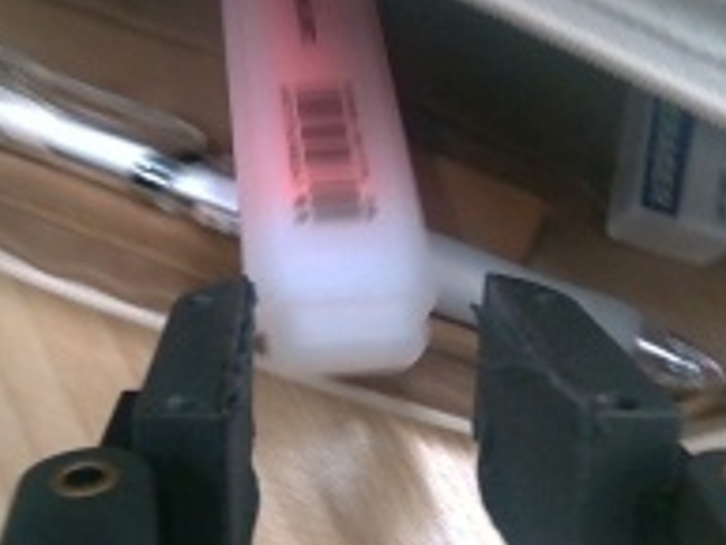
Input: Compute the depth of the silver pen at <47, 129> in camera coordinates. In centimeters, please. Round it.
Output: The silver pen at <47, 129> sits about 13 centimeters away.
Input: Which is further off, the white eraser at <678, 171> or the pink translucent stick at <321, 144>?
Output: Looks like the white eraser.
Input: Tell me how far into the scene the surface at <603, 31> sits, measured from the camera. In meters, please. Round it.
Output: Around 0.09 meters.
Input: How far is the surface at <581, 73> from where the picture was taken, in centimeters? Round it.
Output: Estimated at 16 centimeters.
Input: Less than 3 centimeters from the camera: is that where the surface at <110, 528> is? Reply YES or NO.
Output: NO
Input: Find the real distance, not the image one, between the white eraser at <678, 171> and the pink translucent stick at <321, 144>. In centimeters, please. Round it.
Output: Roughly 7 centimeters in a straight line.
